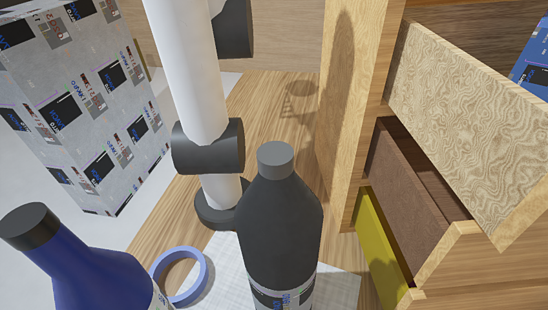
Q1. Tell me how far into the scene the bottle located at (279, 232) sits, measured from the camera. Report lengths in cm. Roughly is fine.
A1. 23

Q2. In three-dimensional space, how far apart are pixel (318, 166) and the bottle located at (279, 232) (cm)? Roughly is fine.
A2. 43

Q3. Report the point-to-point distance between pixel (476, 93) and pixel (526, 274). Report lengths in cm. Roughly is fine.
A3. 23

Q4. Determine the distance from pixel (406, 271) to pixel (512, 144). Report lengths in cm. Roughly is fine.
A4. 33

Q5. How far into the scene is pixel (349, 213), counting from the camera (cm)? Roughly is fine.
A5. 47

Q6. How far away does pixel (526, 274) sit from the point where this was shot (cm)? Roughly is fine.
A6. 28

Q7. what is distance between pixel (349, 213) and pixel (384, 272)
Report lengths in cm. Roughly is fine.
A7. 11

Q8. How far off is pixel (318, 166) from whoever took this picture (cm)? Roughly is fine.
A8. 64

